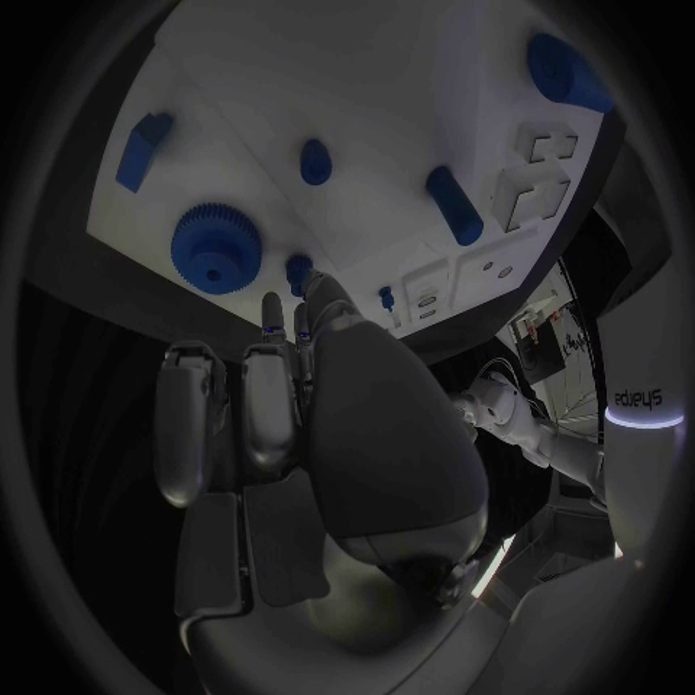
Q: Depth of the toothed blue gear near (x=215, y=246) from the viewer? In millimeters, please. Number only.
A: 93
Q: Depth of the surface at (x=257, y=264) from the viewer? In millimeters, please. Number only.
A: 121
Q: Depth of the surface at (x=406, y=183) from the viewer? In millimeters, please. Number only.
A: 91
Q: Depth of the surface at (x=501, y=283) from the viewer? In millimeters, please. Number only.
A: 235
Q: Depth of the surface at (x=230, y=164) from the viewer? In millimeters, please. Number only.
A: 72
